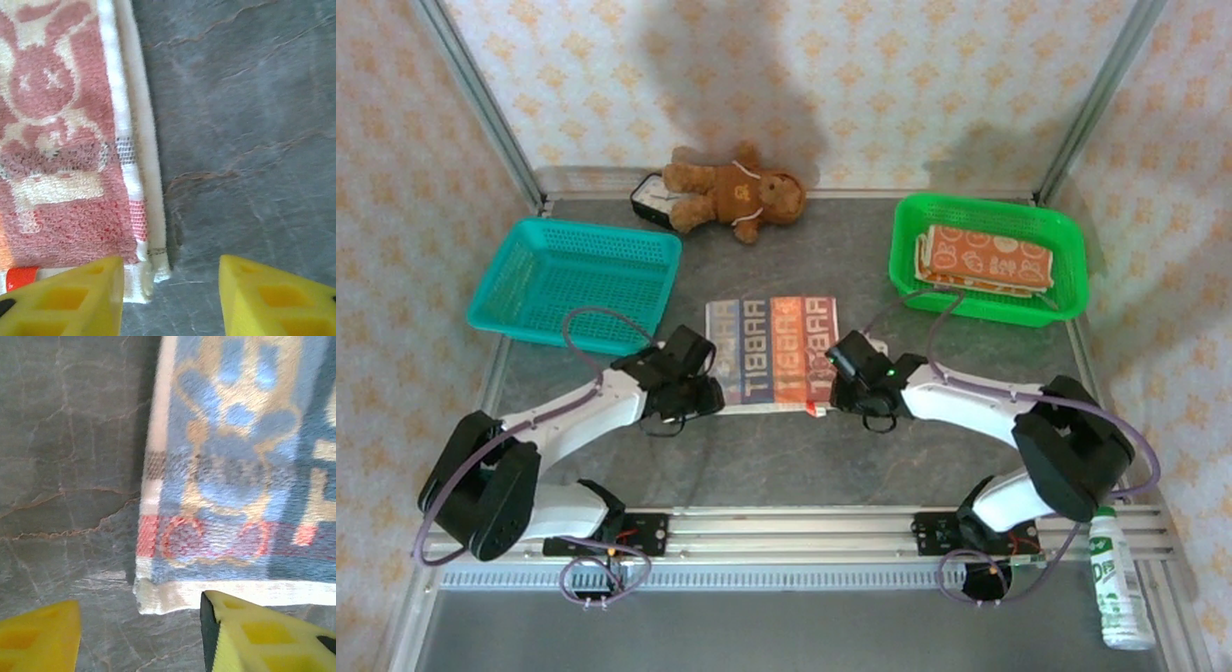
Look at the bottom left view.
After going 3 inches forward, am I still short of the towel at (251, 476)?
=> No.
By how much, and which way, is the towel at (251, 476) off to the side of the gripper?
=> Looks like 4.6 centimetres right.
